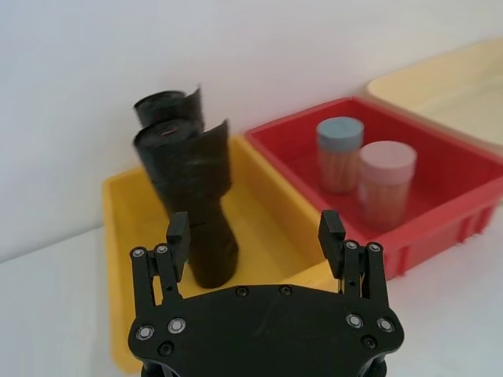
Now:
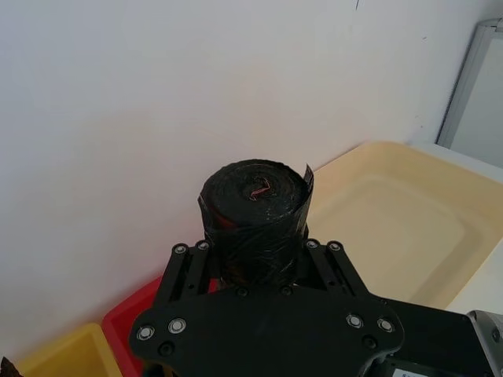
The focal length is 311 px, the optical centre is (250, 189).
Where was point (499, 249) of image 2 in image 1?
out of view
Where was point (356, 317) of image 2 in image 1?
on the gripper
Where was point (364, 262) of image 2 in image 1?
hidden
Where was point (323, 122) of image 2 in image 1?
[429, 19]
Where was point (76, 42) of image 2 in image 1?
out of view
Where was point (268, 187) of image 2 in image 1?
moved
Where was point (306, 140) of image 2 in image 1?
[410, 36]
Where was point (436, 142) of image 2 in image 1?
out of view
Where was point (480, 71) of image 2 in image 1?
out of view
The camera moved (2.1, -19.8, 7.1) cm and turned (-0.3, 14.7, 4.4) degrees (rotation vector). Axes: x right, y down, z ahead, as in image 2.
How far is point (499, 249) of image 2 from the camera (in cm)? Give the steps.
Same point in image 1: out of view, so can't triangulate
Depth: about 53.7 cm
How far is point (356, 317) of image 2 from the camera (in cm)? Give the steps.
Same point in image 1: it moves with the camera, so can't triangulate
Depth: about 10.1 cm
